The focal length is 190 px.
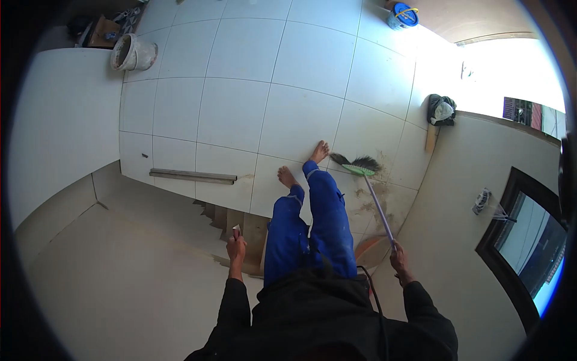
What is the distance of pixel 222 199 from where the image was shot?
144.8 cm

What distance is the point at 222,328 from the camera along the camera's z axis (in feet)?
0.948

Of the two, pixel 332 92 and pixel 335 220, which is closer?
pixel 335 220

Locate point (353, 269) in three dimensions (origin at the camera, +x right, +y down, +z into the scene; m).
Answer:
(0.189, 0.277, 0.494)

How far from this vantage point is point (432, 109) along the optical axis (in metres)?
1.070

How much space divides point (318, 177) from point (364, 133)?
0.600 m

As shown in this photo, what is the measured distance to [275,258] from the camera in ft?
1.827

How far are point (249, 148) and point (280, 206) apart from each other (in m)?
0.614

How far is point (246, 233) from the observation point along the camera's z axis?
1.811 m

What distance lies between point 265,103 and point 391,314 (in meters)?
2.271

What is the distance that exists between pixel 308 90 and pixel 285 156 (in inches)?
18.85

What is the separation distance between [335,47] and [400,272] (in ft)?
4.452

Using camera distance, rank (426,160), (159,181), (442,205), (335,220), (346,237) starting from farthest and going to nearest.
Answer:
(159,181), (426,160), (442,205), (335,220), (346,237)

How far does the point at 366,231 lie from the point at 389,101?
1.108 meters

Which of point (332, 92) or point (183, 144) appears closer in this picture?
point (332, 92)

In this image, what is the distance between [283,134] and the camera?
123.3cm

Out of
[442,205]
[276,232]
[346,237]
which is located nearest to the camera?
[346,237]

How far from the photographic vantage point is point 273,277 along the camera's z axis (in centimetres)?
48.1

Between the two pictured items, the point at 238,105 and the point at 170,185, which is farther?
the point at 170,185

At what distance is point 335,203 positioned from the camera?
27.04 inches

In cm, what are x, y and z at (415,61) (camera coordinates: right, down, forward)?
(98.8, -93.6, 100.3)

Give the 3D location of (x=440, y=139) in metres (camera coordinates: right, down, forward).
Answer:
(1.238, -0.327, 1.139)

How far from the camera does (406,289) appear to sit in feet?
1.455
